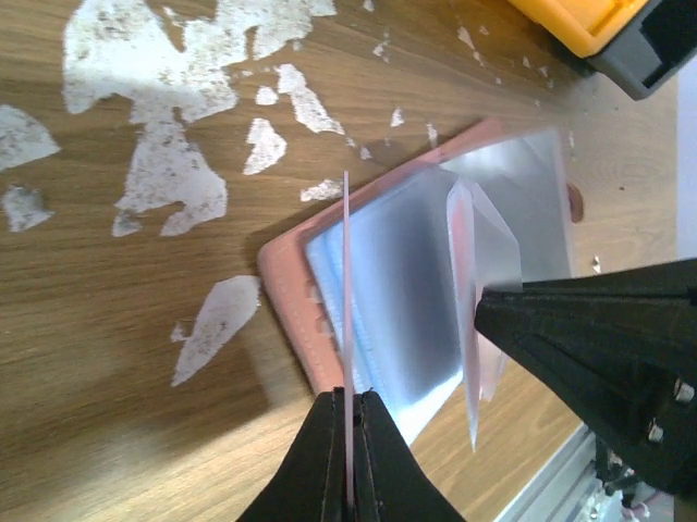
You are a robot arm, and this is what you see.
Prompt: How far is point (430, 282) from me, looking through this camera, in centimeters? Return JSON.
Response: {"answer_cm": 17.4}

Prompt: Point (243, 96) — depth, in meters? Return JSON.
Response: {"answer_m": 0.125}

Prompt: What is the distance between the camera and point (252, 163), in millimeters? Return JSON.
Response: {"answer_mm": 128}

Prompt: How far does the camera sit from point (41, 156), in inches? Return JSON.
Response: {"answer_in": 3.6}

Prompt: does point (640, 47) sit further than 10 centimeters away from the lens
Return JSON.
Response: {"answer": true}

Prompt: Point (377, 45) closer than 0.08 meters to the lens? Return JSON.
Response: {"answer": false}

